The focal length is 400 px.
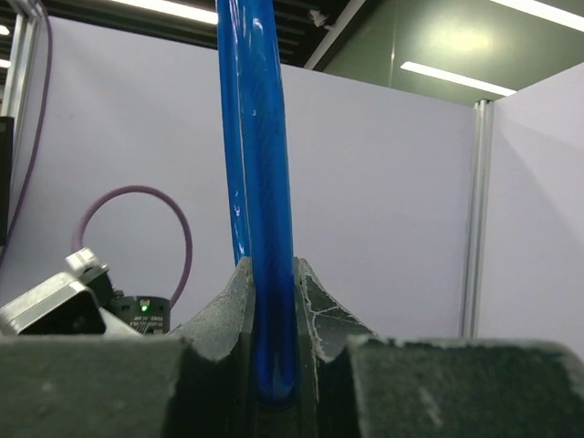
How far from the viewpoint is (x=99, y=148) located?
0.769m

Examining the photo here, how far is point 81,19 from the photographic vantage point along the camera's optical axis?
2718 mm

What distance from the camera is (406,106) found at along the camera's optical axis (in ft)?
3.072

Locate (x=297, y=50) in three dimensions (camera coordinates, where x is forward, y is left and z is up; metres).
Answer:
(2.995, -0.044, 1.278)

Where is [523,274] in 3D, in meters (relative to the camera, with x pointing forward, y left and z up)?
(0.828, -0.481, -0.115)

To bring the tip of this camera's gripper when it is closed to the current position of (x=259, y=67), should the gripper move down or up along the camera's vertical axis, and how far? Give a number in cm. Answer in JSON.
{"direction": "up", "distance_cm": 5.8}

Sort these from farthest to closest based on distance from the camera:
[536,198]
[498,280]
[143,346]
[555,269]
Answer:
[498,280], [536,198], [555,269], [143,346]

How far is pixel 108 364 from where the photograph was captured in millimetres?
33

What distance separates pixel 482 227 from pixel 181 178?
0.707 m

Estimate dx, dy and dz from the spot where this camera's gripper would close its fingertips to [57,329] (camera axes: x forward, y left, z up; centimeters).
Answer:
(5.6, 12.0, -4.2)

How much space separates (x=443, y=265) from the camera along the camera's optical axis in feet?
3.098

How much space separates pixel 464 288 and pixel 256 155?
966mm

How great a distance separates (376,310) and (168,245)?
480 mm

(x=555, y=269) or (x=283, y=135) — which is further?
(x=555, y=269)

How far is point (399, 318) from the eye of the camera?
0.912 meters

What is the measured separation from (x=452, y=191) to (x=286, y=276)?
0.933m

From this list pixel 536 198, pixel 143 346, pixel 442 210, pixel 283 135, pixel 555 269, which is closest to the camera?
pixel 143 346

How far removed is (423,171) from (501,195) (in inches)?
7.13

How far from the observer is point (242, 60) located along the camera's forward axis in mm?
106

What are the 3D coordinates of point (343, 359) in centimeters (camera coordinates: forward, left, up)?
(3.3, -0.4, -1.2)

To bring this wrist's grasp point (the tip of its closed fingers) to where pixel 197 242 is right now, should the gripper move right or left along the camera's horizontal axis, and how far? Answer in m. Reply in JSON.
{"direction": "left", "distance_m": 0.189}

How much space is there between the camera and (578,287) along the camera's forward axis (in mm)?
712

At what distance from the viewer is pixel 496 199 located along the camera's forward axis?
929mm

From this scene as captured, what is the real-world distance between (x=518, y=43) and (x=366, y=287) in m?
0.987

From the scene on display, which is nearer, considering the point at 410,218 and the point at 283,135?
the point at 283,135

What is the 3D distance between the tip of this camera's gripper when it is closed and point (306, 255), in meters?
0.718

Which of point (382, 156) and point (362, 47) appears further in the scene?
point (362, 47)
